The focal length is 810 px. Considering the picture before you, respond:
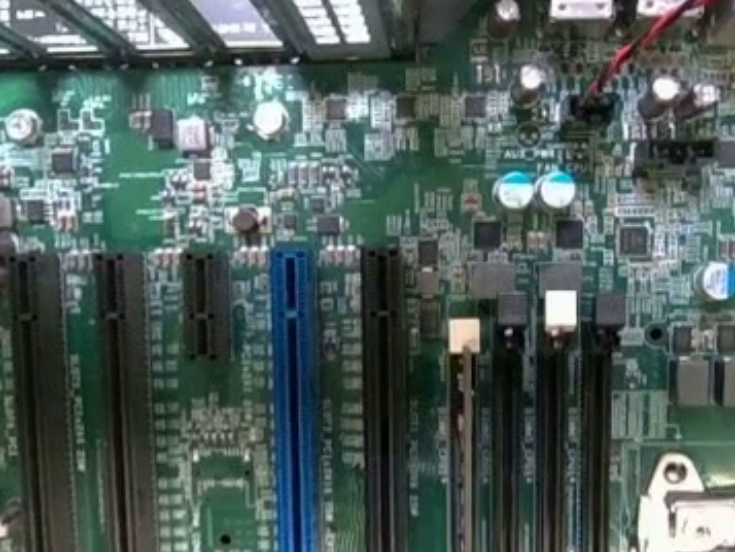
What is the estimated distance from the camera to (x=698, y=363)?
178 millimetres

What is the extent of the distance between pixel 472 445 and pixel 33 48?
132 millimetres

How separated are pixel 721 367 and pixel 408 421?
0.072 metres

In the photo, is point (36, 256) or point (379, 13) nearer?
point (379, 13)

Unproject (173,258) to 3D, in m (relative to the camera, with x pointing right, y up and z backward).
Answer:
(-0.045, 0.004, -0.194)

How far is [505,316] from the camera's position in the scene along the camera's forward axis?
169 mm

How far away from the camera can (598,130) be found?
18.6 cm

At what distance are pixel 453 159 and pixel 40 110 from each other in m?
0.097

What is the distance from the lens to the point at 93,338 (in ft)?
0.642

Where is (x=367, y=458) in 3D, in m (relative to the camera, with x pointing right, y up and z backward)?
(0.000, -0.042, -0.184)

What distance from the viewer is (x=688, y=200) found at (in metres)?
0.184

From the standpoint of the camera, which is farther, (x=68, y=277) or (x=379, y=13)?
(x=68, y=277)

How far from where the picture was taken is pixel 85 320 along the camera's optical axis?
19.6 centimetres

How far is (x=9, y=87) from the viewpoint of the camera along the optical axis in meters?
0.198

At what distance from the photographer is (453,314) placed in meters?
0.188

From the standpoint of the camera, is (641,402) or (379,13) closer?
(379,13)

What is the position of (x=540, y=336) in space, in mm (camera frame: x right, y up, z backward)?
(39, -14, -183)

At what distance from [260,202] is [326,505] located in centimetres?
7.3

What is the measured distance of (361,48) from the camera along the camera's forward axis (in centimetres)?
18.3

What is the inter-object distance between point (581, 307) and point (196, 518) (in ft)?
0.343

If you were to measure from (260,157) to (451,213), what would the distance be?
46mm
